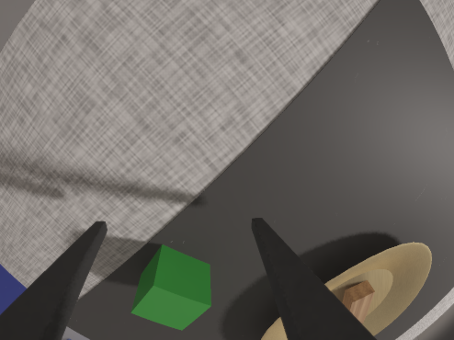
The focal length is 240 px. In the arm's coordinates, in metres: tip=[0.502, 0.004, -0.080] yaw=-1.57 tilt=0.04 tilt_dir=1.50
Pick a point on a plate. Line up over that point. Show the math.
Plate: at (388, 283)
Spot straight below the gripper: (180, 206)
Error right in the picture ≈ 0.192 m
Error up in the picture ≈ -0.110 m
Picture right, in the arm's axes = (cos(yaw), sin(yaw)) = (cos(-1.57), sin(-1.57)) = (0.001, -1.000)
Picture up, in the arm's axes = (-sin(yaw), cos(yaw)) = (1.000, 0.001)
Move = error right × picture right + error up × picture up = 0.192 × (0.001, -1.000) + (-0.110) × (1.000, 0.001) = (-0.110, -0.192) m
Target = tip + move = (0.502, 0.004) + (-0.110, -0.192) = (0.392, -0.188) m
Length of the move = √((-0.110)² + (-0.192)²) = 0.221 m
Already lined up (within 0.02 m)? 0.221 ≥ 0.02, so no
